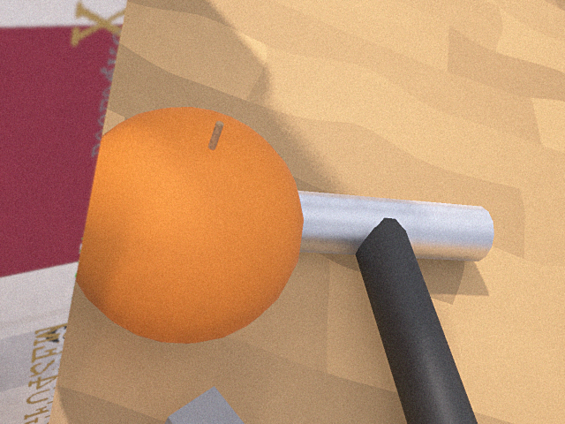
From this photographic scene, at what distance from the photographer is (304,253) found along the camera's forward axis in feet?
1.018

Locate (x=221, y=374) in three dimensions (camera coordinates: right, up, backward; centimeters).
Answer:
(-2.3, -6.0, -25.7)

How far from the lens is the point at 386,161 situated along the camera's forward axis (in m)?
0.373

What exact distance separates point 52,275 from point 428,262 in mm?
217

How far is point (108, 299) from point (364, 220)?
0.123m

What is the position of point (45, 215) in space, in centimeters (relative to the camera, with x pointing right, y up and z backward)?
(-4.6, -0.1, -13.4)

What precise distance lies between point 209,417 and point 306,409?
4.9 centimetres

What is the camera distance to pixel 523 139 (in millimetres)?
432

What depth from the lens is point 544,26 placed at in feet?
1.811

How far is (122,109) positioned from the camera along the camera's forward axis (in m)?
0.334

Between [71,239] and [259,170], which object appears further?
[259,170]

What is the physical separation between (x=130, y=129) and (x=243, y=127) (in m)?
0.038

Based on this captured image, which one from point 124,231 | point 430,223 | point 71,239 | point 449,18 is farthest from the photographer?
point 449,18

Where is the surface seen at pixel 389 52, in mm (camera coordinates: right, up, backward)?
(69, 102, -449)

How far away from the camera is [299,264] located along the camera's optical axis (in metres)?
0.305

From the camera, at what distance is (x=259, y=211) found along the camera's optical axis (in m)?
0.218

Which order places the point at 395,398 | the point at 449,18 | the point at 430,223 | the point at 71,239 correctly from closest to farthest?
the point at 71,239, the point at 395,398, the point at 430,223, the point at 449,18

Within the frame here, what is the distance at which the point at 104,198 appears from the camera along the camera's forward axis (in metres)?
0.212

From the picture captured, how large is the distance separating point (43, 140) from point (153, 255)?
9.2cm

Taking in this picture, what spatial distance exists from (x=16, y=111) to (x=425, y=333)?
19.5 centimetres

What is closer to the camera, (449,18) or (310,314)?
(310,314)

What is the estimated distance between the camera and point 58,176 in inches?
5.03
